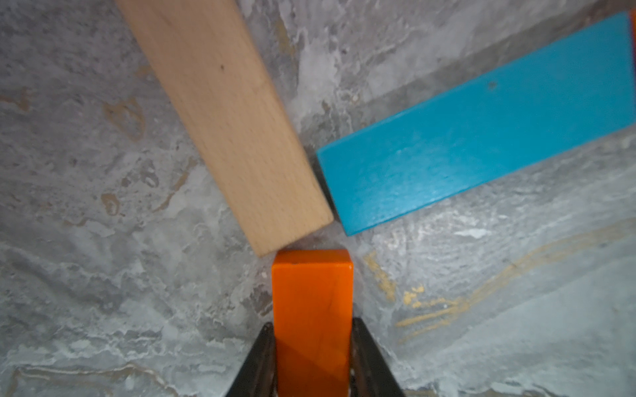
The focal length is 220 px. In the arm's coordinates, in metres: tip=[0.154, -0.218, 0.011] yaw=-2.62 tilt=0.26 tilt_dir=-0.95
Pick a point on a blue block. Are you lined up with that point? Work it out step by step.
Blue block: pixel (555, 100)
Going straight down, the gripper lands at: (312, 328)
Error right in the image ≈ 0.068 m
Error up in the image ≈ 0.083 m
Image right, in the arm's axes = (cos(yaw), sin(yaw)) = (cos(-2.62), sin(-2.62)) = (-0.867, -0.498)
Image up, in the arm's axes = (-sin(yaw), cos(yaw)) = (0.498, -0.867)
Move = error right * image right + error up * image up = 0.068 * (-0.867, -0.498) + 0.083 * (0.498, -0.867) = (-0.018, -0.106) m
New position = tip + move = (0.154, -0.218) + (-0.018, -0.106) = (0.136, -0.324) m
Distance to move = sqrt((-0.018)^2 + (-0.106)^2) = 0.108 m
Lined up (within 0.02 m)? 0.108 >= 0.02, so no
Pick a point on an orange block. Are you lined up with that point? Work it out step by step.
Orange block: pixel (312, 276)
Going straight down, the gripper lands at: (312, 328)
Error right in the image ≈ -0.001 m
Error up in the image ≈ 0.029 m
Image right, in the arm's axes = (cos(yaw), sin(yaw)) = (cos(-2.62), sin(-2.62)) = (-0.867, -0.498)
Image up, in the arm's axes = (-sin(yaw), cos(yaw)) = (0.498, -0.867)
Move = error right * image right + error up * image up = -0.001 * (-0.867, -0.498) + 0.029 * (0.498, -0.867) = (0.015, -0.025) m
New position = tip + move = (0.154, -0.218) + (0.015, -0.025) = (0.169, -0.243) m
Distance to move = sqrt(0.015^2 + (-0.025)^2) = 0.029 m
Lined up (within 0.02 m)? 0.029 >= 0.02, so no
